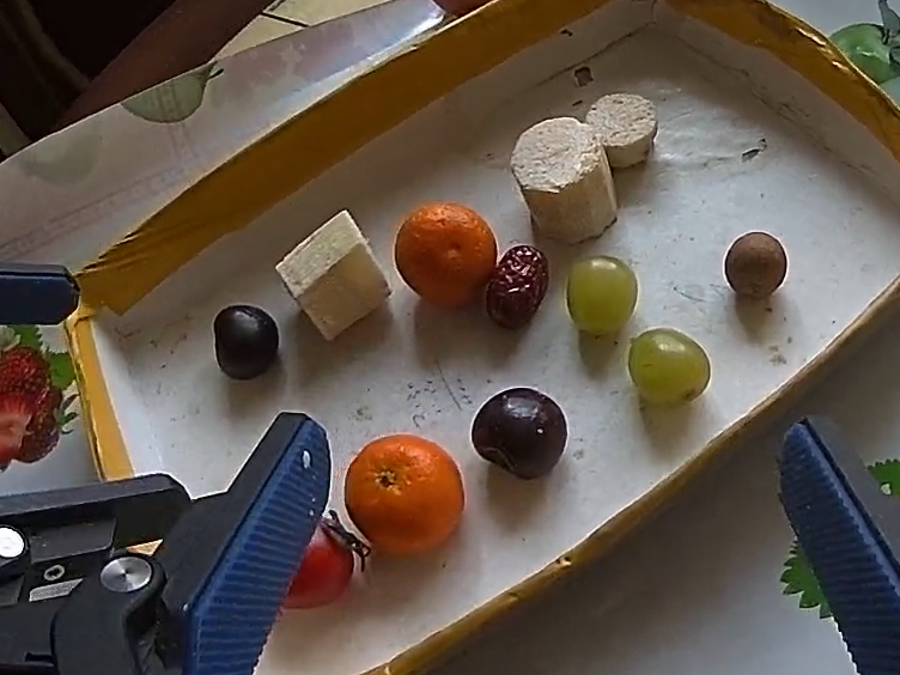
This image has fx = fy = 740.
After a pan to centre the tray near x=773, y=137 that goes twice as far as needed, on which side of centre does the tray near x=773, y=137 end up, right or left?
left
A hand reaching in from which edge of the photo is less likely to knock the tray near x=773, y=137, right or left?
left
